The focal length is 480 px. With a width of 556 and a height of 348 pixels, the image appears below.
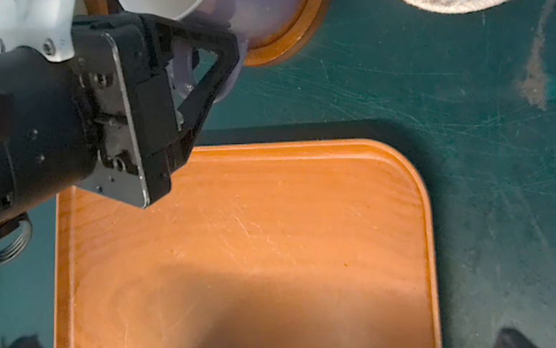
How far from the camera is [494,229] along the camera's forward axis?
0.25 m

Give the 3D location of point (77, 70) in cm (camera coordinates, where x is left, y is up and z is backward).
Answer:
(7.3, 3.6, -17.0)

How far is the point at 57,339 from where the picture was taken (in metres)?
0.42

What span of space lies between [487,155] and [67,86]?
0.660 ft

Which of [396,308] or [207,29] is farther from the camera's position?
[396,308]

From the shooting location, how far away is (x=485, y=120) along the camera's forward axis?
25.1cm

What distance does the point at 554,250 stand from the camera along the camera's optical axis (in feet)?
0.79

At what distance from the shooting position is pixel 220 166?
0.34m

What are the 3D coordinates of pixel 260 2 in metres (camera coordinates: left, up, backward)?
(0.010, 0.089, -0.253)

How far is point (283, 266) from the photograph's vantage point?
0.31m

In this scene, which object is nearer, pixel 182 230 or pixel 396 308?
pixel 396 308

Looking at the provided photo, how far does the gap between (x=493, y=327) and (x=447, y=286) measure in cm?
2.6

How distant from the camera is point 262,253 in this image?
321 mm

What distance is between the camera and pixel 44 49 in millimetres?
165

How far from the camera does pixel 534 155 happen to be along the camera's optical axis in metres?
0.24

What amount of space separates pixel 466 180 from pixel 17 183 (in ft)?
0.68

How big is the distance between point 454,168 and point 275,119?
0.11m

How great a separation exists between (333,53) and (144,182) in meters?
0.16

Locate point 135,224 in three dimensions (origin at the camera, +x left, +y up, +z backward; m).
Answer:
(0.110, -0.033, -0.378)

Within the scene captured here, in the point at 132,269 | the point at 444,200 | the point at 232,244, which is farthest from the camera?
the point at 132,269

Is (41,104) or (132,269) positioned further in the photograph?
(132,269)

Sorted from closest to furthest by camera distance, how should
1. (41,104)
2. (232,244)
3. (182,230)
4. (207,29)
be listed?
(41,104)
(207,29)
(232,244)
(182,230)

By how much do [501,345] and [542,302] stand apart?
0.17m
